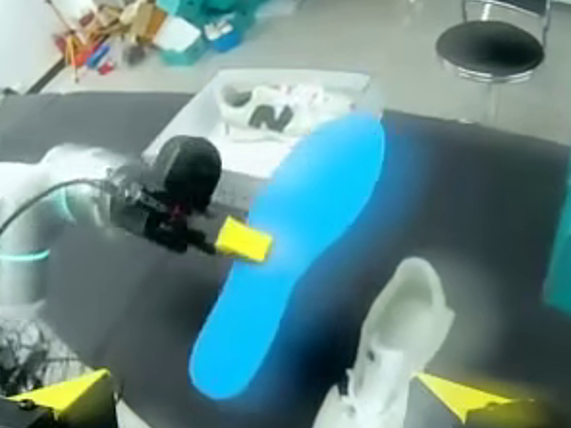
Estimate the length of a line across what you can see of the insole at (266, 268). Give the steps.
Physical span ~ 26.3 cm
Opposite edges: (192, 384), (366, 115)
Span in pixels = sqrt((366 - 192)**2 + (384 - 115)**2) = 320 px
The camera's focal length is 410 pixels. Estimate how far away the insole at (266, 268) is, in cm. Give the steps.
Depth = focal length * physical span / span in pixels = 410 * 26.3 / 320 = 33.7 cm
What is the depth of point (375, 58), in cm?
220.6
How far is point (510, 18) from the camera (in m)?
1.970
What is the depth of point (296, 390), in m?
0.507
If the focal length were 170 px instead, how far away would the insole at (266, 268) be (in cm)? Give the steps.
Depth = focal length * physical span / span in pixels = 170 * 26.3 / 320 = 14.0 cm
